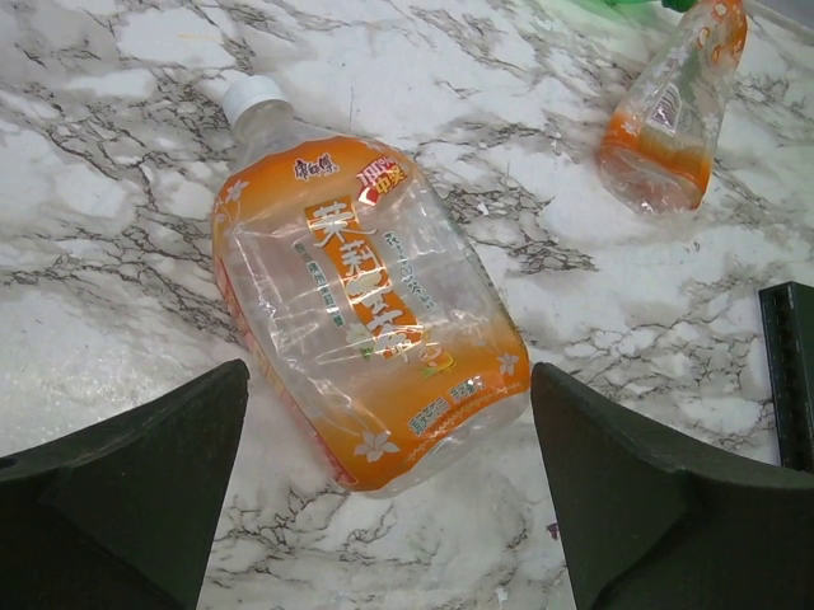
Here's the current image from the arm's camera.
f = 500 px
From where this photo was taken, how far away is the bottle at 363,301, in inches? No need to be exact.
8 inches
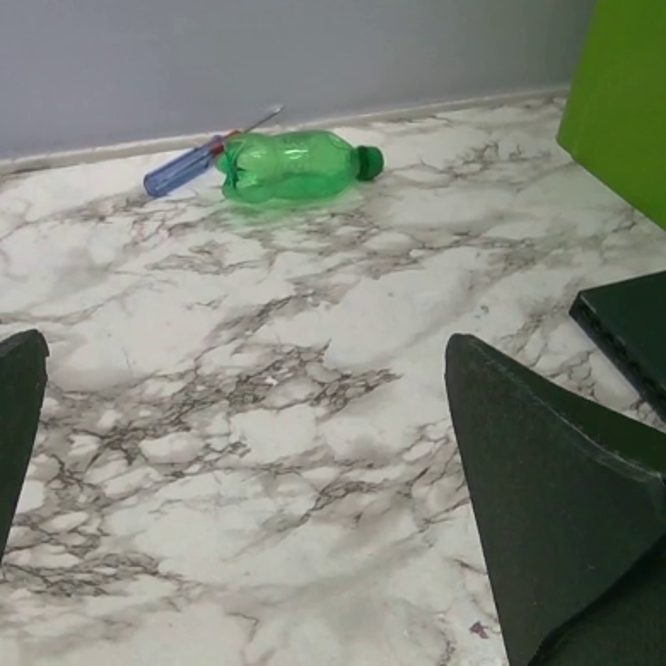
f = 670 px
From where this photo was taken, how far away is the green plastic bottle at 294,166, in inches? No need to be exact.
23 inches
